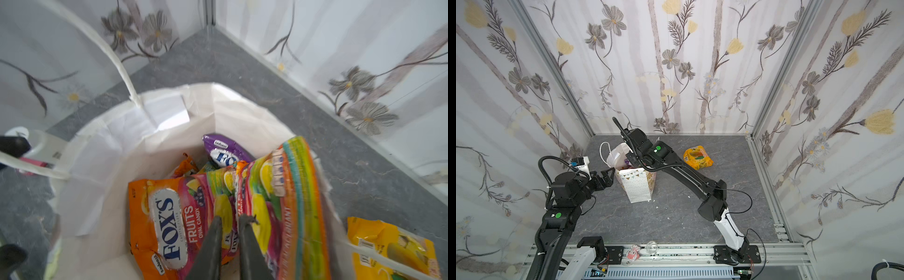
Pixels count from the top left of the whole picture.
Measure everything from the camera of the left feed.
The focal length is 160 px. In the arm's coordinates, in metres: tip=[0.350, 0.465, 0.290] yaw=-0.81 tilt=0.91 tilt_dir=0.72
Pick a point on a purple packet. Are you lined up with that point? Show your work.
Purple packet: at (223, 149)
Where the gripper would land, going straight down: (223, 219)
Offset right in the image: about 0.000 m
Offset up in the image: about 0.094 m
Image right, in the arm's axes = (cos(yaw), sin(yaw)) = (cos(-0.81), sin(-0.81)) = (0.689, -0.724)
Image up, in the arm's axes = (-sin(yaw), cos(yaw)) = (0.724, 0.689)
Move = offset right * image right + offset up * image up = 0.000 * (0.689, -0.724) + 0.094 * (0.724, 0.689) = (0.068, 0.065) m
Goal = tip + move = (0.350, 0.465) + (0.068, 0.065) = (0.418, 0.530) m
Length of the move = sqrt(0.068^2 + 0.065^2) = 0.094 m
Lined up (within 0.02 m)? 0.094 >= 0.02, so no
